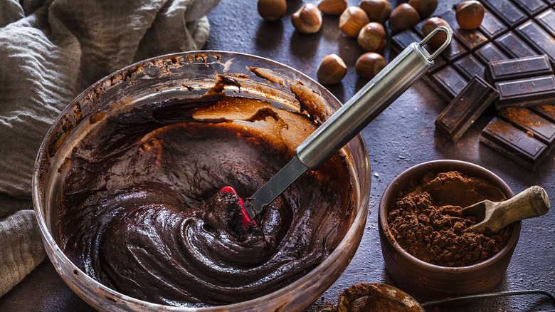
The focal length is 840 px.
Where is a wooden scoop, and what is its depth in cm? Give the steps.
Position in the image: (508, 210)
Opposite edges: (464, 230), (548, 198)
Apparent size = √((548 - 464)² + (230 - 198)²) = 90 px
Actual size ≈ 5.2 cm
Depth = focal length × actual size / apparent size = 840 × 5.2 / 90 = 48.5 cm
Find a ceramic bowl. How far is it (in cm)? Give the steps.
Position in the image: (435, 274)
Opposite edges: (420, 164), (456, 304)
Apparent size = √((456 - 420)² + (304 - 164)²) = 145 px
Actual size ≈ 8.5 cm
Depth = focal length × actual size / apparent size = 840 × 8.5 / 145 = 49.2 cm
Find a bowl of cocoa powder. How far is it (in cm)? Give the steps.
Position in the image: (441, 231)
Opposite edges: (428, 162), (458, 303)
Apparent size = √((458 - 428)² + (303 - 162)²) = 144 px
Actual size ≈ 8.6 cm
Depth = focal length × actual size / apparent size = 840 × 8.6 / 144 = 50.2 cm
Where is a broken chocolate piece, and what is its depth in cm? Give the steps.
Position in the image: (514, 144)
Opposite edges: (484, 128), (542, 159)
Apparent size = √((542 - 484)² + (159 - 128)²) = 66 px
Actual size ≈ 4.7 cm
Depth = focal length × actual size / apparent size = 840 × 4.7 / 66 = 59.8 cm
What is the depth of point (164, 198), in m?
0.544
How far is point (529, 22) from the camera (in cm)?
68.3
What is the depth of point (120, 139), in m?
0.564
